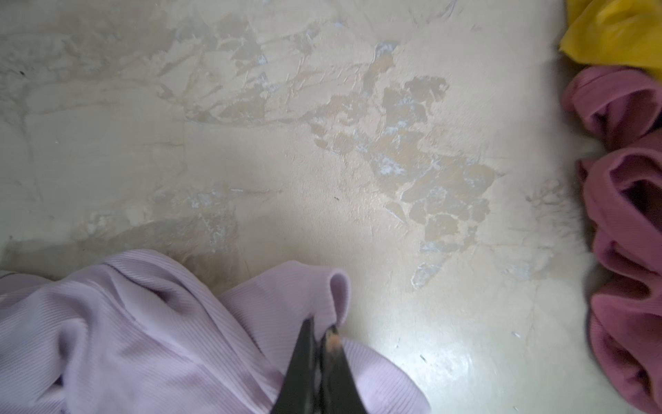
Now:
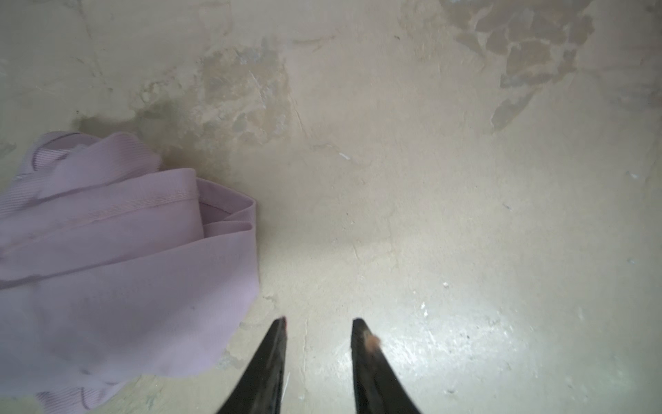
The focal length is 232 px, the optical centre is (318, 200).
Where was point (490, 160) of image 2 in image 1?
[410, 316]
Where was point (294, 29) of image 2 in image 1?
[245, 179]
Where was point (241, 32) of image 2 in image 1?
[193, 175]
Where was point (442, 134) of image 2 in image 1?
[373, 289]
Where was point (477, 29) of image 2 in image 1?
[402, 199]
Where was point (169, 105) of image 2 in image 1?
[115, 240]
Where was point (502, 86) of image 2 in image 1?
[421, 251]
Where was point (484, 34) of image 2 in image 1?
[408, 204]
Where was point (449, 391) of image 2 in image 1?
out of view
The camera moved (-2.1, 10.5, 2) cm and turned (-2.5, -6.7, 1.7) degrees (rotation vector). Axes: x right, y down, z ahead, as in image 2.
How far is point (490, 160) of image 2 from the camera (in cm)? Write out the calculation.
Same point in image 1: (410, 316)
Lens distortion: small, but non-square pixels can throw off triangulation
Depth by eye ≈ 16.4 cm
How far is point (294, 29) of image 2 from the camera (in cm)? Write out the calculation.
Same point in image 1: (245, 179)
Lens distortion: small, but non-square pixels can throw off triangulation
Depth by eye ≈ 18.8 cm
